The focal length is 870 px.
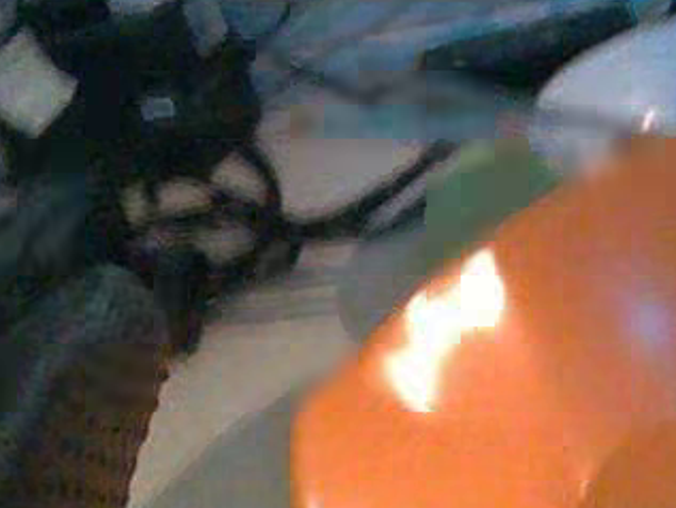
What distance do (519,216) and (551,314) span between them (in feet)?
0.100

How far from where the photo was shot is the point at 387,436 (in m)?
0.220

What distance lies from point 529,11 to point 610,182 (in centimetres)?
29.7

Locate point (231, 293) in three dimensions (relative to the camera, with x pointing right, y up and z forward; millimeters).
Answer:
(-51, -19, 421)

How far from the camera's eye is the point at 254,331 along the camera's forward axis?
1.278 ft

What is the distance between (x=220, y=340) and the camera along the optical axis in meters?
0.392

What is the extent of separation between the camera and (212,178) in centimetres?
50.3

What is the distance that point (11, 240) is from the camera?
0.373 metres

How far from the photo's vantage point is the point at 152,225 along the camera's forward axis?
17.63 inches

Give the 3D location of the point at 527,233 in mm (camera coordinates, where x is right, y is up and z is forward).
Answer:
(55, 6, 250)

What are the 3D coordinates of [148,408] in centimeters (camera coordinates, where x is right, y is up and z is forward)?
(-2.1, -1.7, 9.6)

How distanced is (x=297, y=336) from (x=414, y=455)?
16.3cm

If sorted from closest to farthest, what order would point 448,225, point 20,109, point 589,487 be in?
point 589,487 < point 448,225 < point 20,109

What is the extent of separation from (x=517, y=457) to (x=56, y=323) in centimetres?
16.6

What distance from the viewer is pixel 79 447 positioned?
0.253 ft

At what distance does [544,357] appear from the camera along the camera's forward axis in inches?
9.39

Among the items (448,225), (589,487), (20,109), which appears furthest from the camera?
(20,109)

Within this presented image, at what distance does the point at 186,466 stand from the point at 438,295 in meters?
0.136

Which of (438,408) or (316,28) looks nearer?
(438,408)

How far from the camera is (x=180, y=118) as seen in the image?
0.529 metres

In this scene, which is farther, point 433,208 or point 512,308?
point 433,208

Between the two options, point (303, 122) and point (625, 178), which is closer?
point (625, 178)

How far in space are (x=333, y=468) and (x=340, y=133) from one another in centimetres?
33.8
